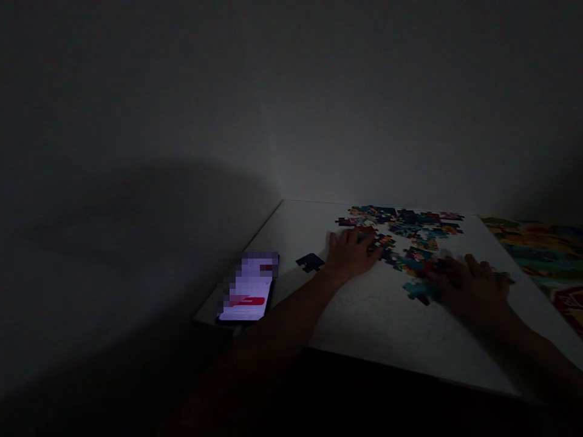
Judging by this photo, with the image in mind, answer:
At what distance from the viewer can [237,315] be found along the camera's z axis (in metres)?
0.307

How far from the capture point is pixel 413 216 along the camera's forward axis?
0.495 meters

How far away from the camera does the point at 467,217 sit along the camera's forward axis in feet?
1.551

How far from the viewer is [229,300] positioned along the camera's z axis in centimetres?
35.3

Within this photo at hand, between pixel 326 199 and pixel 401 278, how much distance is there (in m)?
0.356

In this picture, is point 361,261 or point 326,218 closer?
point 361,261

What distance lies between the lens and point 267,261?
0.412 meters

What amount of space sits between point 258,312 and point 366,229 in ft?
1.077

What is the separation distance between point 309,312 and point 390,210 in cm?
42.1

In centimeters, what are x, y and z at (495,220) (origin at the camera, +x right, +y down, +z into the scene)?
(55.3, 0.8, 45.6)

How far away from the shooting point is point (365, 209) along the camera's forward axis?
0.541 metres

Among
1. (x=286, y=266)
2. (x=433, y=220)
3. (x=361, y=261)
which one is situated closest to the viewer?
(x=361, y=261)

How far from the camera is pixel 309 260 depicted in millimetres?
402

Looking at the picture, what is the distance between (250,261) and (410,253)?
34.9 cm

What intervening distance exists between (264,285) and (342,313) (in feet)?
0.479

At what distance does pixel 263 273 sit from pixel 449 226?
0.485 metres

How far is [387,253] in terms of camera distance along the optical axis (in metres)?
0.393

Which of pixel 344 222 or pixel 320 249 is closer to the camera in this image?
pixel 320 249

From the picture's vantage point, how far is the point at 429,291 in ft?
1.014

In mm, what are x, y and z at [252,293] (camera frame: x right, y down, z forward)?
(-68, 176, 342)

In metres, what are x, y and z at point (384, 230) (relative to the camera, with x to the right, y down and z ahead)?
(0.236, 0.041, 0.456)

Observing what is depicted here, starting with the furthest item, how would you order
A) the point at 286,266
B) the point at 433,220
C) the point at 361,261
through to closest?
the point at 433,220
the point at 286,266
the point at 361,261
